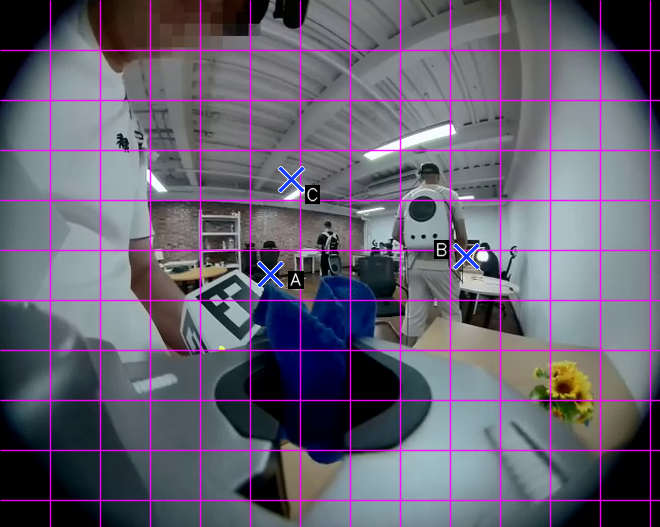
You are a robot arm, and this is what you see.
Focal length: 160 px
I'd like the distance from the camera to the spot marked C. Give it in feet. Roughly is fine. 12 feet
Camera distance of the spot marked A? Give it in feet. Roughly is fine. 11 feet
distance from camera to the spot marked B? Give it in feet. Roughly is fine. 8 feet
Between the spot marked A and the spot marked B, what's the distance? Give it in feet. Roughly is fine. 13 feet
